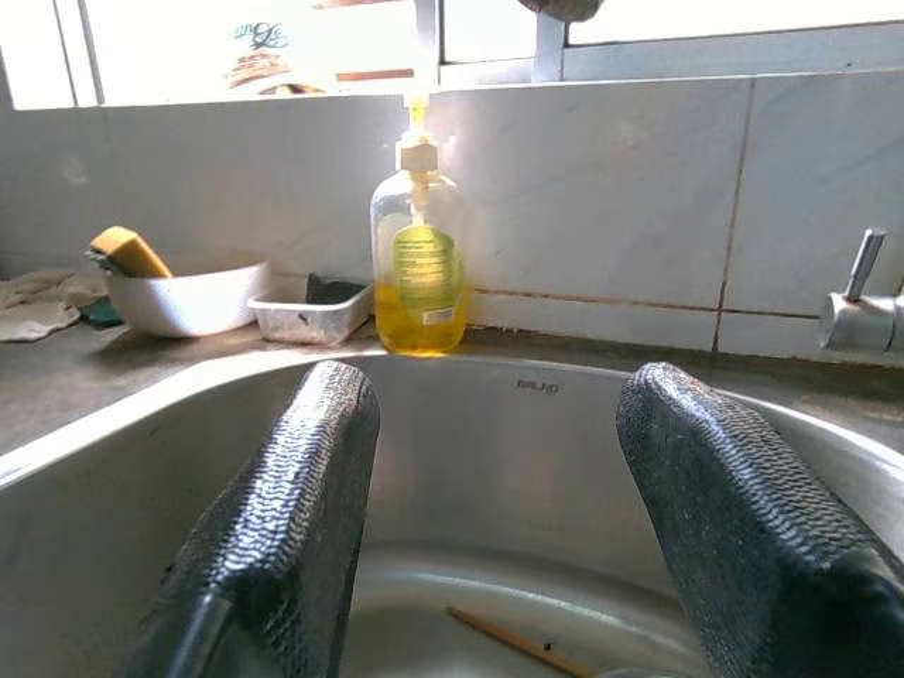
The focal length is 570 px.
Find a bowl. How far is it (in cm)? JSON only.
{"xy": [205, 297], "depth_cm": 43.4}
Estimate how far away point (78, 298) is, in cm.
55.5
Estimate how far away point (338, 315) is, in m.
0.428
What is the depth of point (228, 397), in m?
0.377
